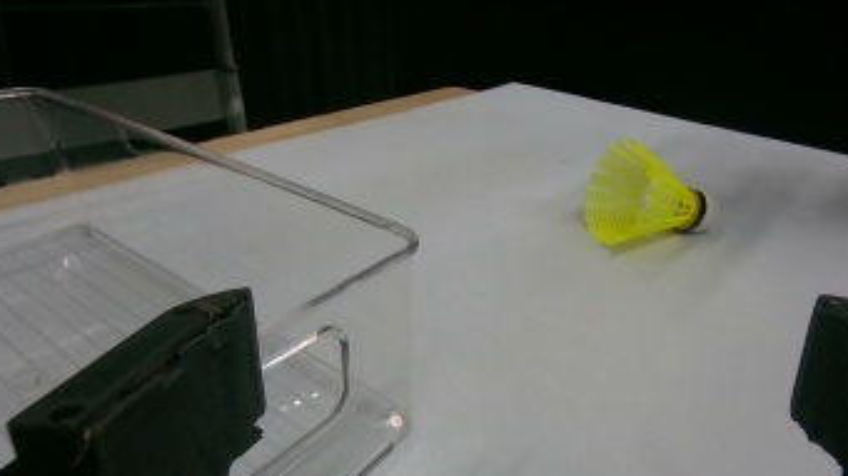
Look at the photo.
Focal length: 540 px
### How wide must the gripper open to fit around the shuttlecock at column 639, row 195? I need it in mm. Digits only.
60

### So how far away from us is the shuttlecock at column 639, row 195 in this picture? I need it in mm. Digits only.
324

